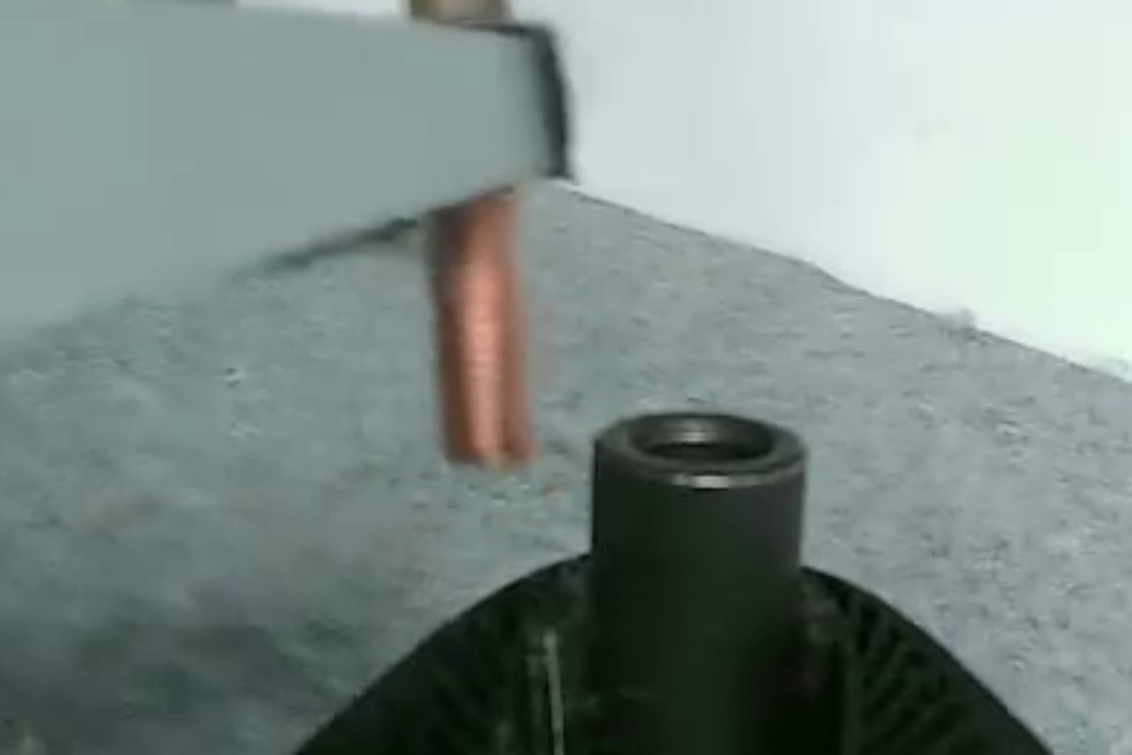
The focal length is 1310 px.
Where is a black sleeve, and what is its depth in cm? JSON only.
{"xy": [698, 524], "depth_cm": 10.9}
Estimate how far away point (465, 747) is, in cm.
9.7
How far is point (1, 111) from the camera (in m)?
0.074
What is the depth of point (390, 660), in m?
0.314
